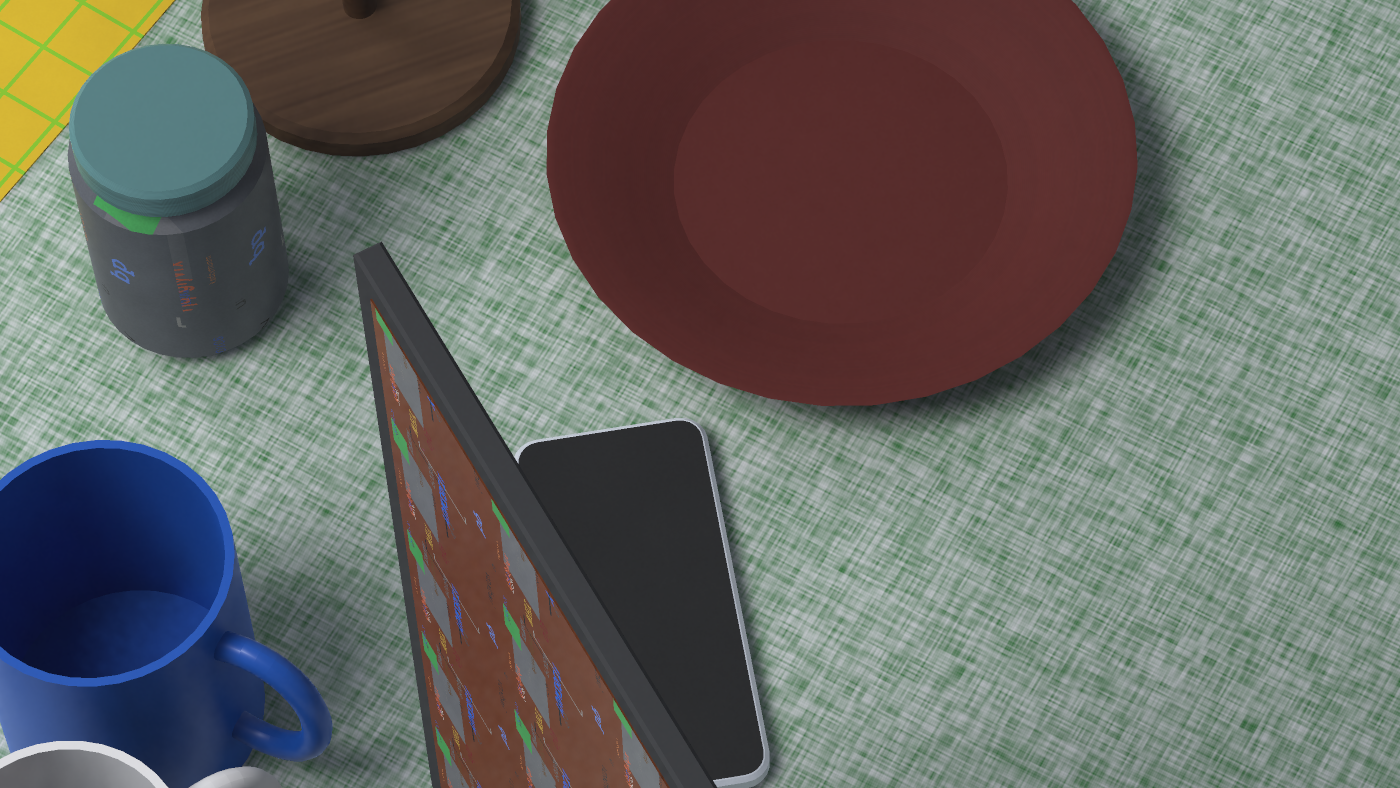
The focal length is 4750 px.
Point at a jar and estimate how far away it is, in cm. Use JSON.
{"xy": [177, 200], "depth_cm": 157.8}
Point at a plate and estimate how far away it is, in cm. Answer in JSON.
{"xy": [841, 185], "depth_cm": 169.6}
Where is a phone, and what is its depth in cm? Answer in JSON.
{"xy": [662, 574], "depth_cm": 161.5}
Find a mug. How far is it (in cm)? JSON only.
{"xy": [125, 601], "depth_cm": 161.7}
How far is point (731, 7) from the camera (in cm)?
172.4
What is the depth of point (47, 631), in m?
1.612
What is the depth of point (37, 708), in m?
1.514
